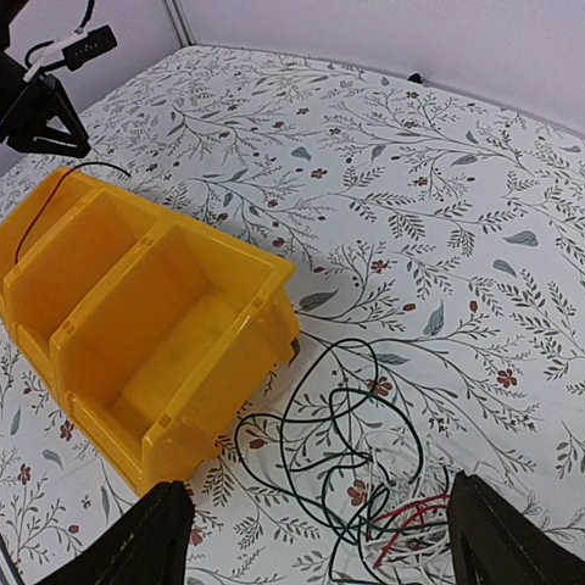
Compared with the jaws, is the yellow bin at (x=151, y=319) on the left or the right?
left
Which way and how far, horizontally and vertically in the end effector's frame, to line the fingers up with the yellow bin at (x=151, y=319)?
12.9 cm to the left, 7.1 cm down
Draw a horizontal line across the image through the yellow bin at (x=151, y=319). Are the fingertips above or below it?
below
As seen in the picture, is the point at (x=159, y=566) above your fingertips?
no
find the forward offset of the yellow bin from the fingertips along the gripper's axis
21.7 cm
